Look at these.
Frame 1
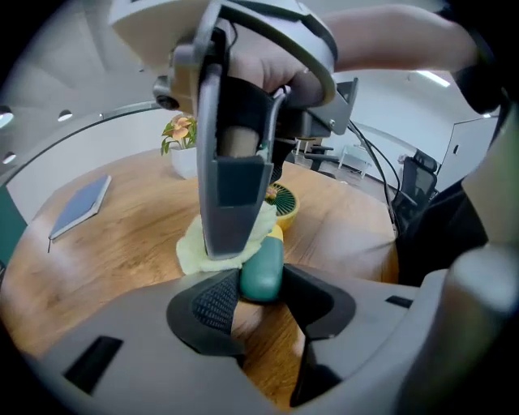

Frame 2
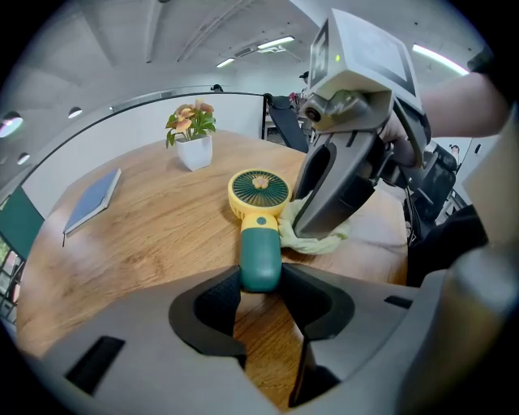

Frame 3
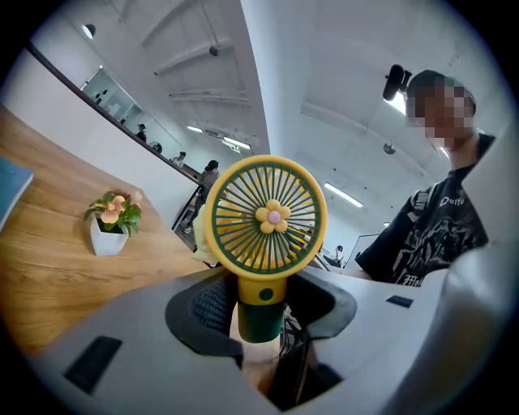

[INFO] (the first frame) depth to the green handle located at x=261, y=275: 8.0cm
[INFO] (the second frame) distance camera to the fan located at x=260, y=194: 12.6cm
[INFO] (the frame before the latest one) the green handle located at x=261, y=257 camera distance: 9.7cm
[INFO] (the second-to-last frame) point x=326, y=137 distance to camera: 10.2cm
